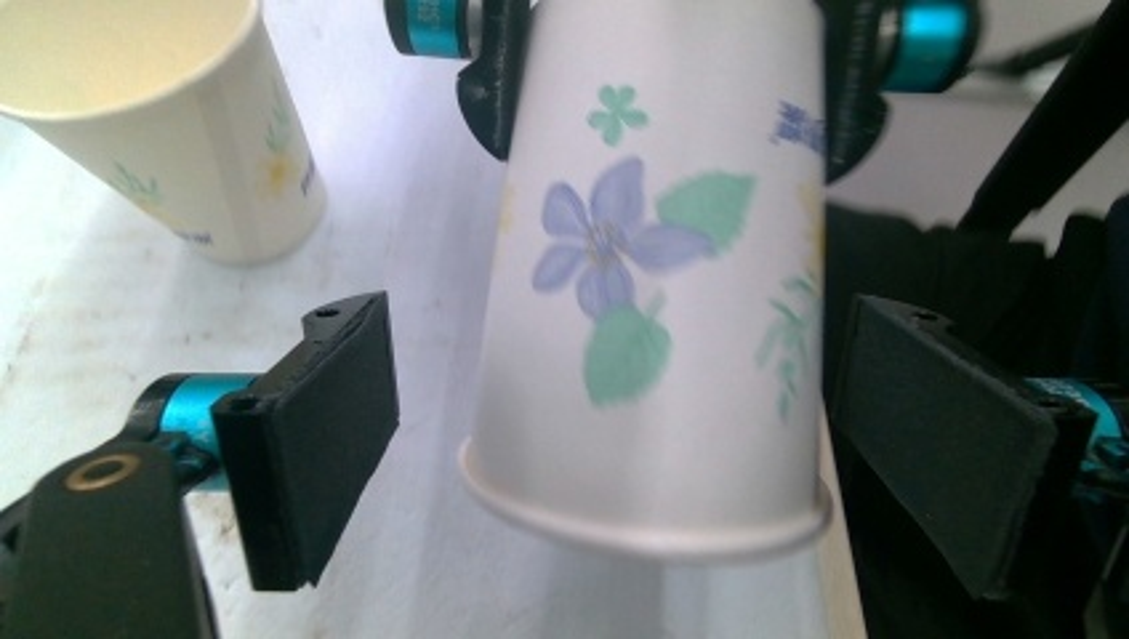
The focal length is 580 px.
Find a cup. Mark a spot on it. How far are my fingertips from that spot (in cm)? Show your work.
Where the fingertips would meet: at (613, 357), depth ≈ 11.4 cm
Cup: at (653, 291), depth ≈ 8.2 cm
Forward = object depth − fingertip depth = 8.2 − 11.4 = -3.2 cm
Right of the fingertips ≈ 0.3 cm
Down from the fingertips ≈ -1.1 cm
Total distance = √(forward² + right² + down²) = √((-3.2)² + 0.3² + (-1.1)²) = 3.4 cm
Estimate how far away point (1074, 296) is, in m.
0.28
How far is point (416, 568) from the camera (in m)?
0.17
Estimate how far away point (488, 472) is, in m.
0.09
